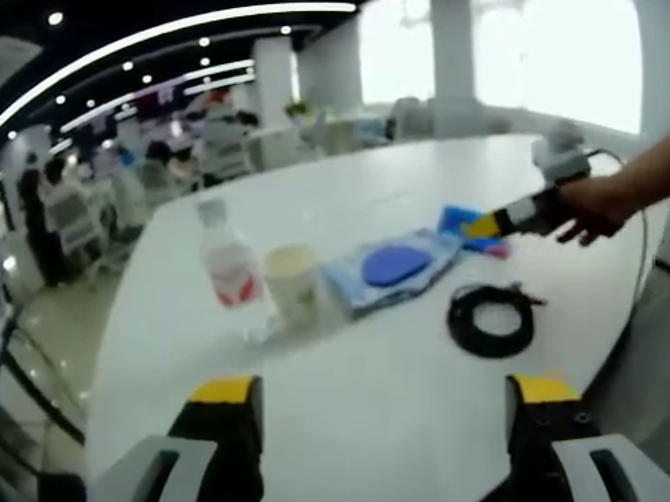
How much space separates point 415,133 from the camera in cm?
228.8

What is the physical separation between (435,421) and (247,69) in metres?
6.793

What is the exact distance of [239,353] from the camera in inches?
12.60

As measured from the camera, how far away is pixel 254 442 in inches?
3.25

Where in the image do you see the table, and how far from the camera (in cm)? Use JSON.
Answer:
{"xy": [382, 450], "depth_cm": 19.8}

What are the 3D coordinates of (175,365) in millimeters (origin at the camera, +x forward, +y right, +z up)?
(308, -207, -140)

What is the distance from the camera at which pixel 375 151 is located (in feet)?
4.004

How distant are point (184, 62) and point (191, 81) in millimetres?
515

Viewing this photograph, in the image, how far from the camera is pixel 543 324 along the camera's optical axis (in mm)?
277

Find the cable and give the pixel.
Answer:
[492, 320]

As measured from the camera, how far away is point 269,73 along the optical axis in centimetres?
497.8

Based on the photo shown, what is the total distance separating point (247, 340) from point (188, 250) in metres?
0.355

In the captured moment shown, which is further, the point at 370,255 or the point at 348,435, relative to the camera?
the point at 370,255

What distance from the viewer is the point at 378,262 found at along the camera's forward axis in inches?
16.64

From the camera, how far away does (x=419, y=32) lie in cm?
286.4

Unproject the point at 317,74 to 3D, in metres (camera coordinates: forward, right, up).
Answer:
(5.389, -0.491, 3.725)

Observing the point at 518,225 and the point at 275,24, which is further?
the point at 275,24

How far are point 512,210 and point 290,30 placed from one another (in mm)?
6186

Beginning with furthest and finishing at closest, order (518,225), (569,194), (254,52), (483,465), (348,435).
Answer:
(254,52) > (518,225) > (569,194) > (348,435) > (483,465)
